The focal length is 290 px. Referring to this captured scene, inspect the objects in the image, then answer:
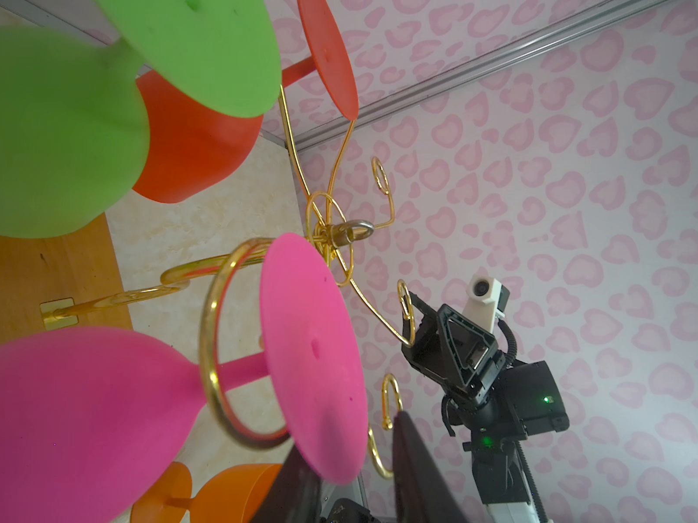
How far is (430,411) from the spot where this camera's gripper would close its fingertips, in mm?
758

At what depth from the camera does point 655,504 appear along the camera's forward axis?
1.932ft

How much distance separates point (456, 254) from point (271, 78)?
662 mm

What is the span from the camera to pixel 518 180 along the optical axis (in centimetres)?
65.0

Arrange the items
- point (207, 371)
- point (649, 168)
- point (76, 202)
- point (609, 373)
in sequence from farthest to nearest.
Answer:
point (609, 373), point (649, 168), point (76, 202), point (207, 371)

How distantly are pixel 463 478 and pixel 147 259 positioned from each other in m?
0.831

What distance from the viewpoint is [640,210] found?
0.576 meters

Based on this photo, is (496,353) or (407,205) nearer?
(496,353)

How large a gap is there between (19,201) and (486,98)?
76.9 cm

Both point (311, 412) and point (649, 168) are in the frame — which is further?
point (649, 168)

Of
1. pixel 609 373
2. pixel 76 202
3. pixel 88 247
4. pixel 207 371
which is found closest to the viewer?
pixel 207 371

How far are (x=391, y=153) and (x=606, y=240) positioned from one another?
0.508 meters

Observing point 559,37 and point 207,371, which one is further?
point 559,37

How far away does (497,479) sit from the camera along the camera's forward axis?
0.348 meters

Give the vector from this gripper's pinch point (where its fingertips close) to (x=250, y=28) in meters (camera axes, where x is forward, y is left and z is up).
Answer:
(0.025, 0.041, 0.138)

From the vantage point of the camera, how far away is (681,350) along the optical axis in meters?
0.567

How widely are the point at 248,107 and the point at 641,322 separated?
81.9 centimetres

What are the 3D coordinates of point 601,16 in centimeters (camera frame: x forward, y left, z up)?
(55.3, -49.0, 44.3)

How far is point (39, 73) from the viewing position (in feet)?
0.390

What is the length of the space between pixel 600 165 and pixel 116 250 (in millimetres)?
859

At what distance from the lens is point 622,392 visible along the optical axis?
0.605 m

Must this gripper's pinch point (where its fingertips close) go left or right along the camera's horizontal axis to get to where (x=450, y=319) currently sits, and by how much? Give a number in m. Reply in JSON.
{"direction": "right", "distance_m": 0.106}

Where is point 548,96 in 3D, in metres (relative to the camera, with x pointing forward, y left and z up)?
(0.616, -0.429, 0.332)

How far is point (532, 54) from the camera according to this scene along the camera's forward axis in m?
0.609

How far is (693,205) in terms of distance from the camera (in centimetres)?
54.6

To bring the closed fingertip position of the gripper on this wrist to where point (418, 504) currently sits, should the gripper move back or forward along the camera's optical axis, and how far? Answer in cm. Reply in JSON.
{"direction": "back", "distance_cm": 3.4}

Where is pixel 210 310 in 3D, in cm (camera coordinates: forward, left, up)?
(7.1, 3.3, -1.1)
